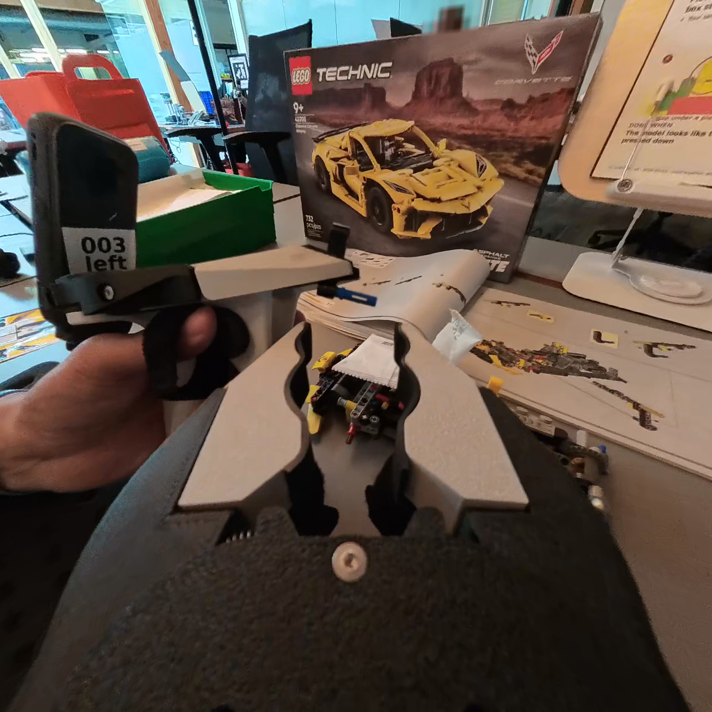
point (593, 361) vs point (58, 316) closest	Point (58, 316)
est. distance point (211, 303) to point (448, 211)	389 millimeters
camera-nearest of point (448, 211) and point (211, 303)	Point (211, 303)
